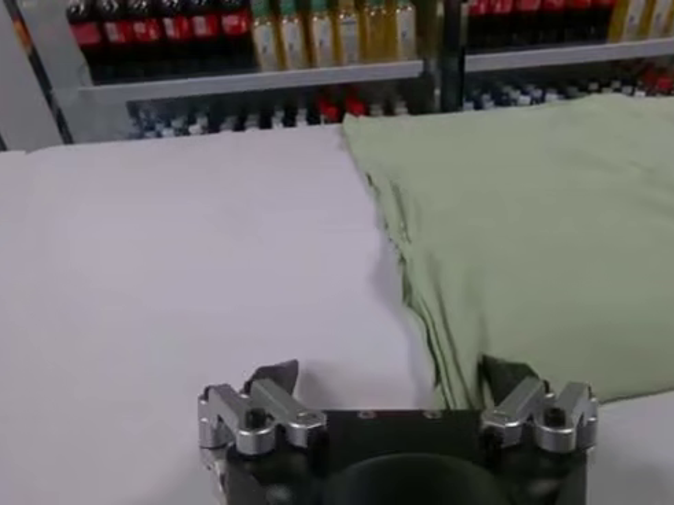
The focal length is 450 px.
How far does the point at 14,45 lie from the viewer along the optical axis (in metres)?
1.680

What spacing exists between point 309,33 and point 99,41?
513 millimetres

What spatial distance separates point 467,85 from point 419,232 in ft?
4.123

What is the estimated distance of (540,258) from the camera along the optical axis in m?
0.306

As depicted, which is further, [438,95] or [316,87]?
[316,87]

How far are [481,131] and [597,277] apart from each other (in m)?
0.266

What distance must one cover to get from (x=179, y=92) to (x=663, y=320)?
1197 mm

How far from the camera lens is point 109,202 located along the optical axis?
42.9 cm

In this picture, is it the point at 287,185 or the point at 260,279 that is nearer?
the point at 260,279

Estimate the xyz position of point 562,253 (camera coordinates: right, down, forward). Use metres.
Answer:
(0.159, 0.001, 0.310)

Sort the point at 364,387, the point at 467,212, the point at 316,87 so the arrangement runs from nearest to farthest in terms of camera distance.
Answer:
the point at 364,387 < the point at 467,212 < the point at 316,87

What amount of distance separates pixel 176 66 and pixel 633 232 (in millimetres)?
1162

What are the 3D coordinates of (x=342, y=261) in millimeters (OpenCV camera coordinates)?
(4, 7, 325)

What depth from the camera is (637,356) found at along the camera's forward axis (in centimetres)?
23.0

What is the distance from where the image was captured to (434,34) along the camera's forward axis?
1096 millimetres

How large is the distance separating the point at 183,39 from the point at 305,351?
1123 millimetres

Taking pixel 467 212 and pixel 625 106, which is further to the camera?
pixel 625 106

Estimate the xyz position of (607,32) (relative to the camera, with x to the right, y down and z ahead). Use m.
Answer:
(0.744, -0.605, 1.203)

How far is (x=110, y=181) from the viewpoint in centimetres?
46.6

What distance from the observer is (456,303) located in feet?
0.902

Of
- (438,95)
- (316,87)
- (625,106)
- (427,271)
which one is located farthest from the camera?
(316,87)

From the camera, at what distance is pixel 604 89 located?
1336 mm

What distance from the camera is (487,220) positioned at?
13.99 inches
